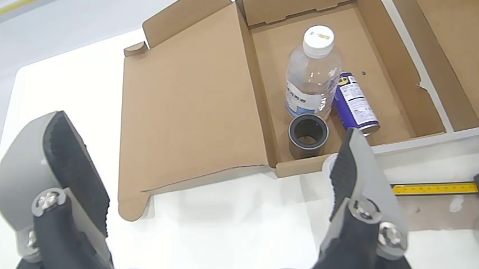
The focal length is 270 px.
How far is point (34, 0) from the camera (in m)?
2.43
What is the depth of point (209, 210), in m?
0.42
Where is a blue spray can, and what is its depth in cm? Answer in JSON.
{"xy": [356, 101], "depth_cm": 37.4}
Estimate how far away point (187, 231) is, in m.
0.41
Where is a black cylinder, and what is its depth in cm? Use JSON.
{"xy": [310, 136], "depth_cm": 36.9}
